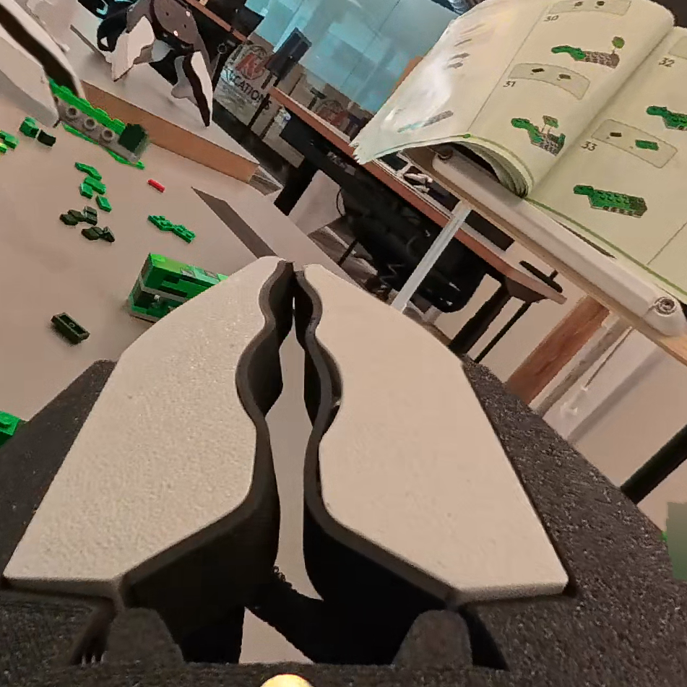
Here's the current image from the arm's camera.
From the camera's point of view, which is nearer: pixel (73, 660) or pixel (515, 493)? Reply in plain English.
The nearer one is pixel (73, 660).
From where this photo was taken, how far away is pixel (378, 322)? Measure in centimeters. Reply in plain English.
The depth is 11 cm.
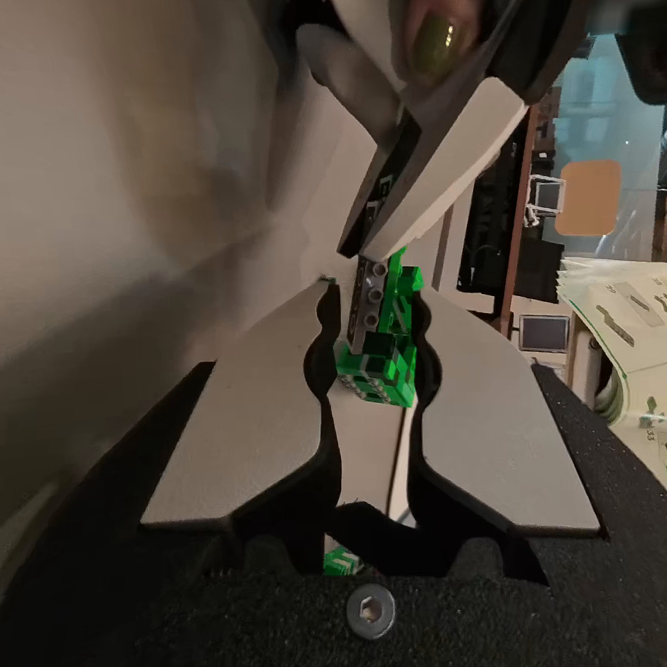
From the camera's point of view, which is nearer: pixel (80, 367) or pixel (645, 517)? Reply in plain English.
The nearer one is pixel (645, 517).
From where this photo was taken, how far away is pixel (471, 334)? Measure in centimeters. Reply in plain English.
The depth is 10 cm.
